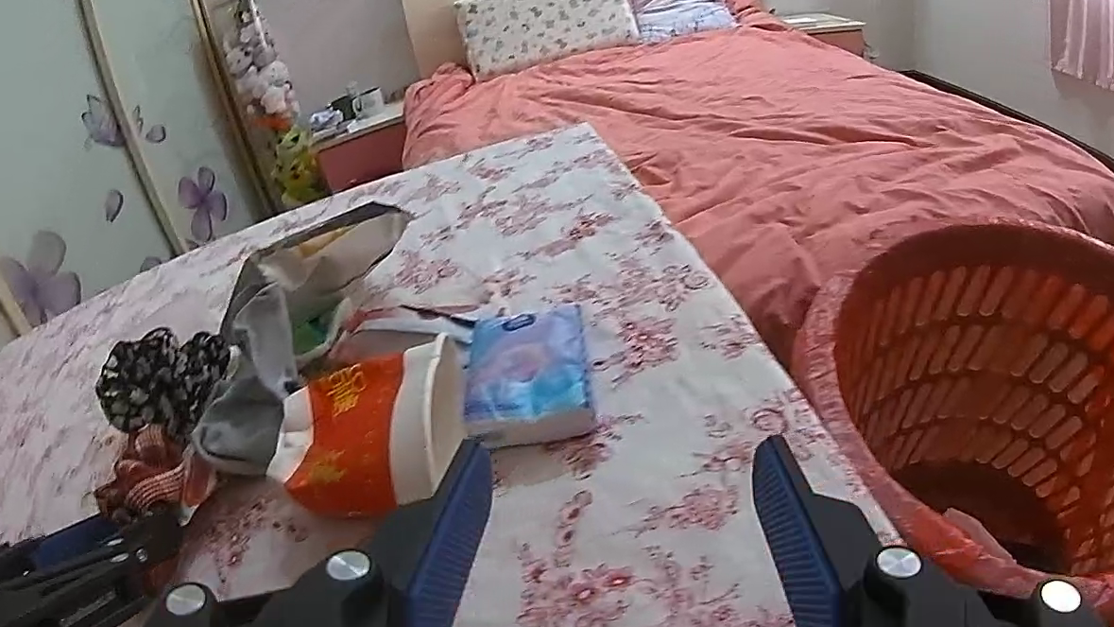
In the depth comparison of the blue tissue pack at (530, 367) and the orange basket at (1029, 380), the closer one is the blue tissue pack.
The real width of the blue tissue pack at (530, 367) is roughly 2.1 in.
